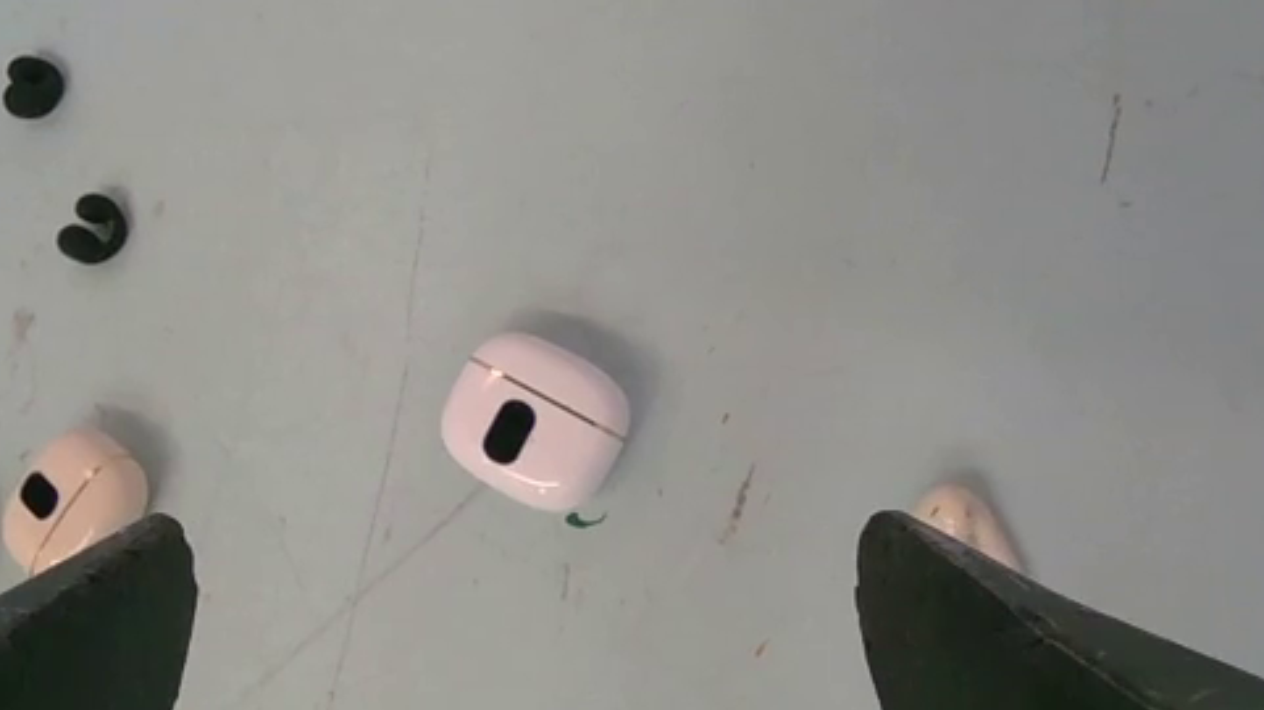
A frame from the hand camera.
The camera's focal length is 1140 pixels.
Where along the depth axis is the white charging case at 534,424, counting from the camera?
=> About 32.0 centimeters
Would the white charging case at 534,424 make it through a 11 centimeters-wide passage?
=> Yes
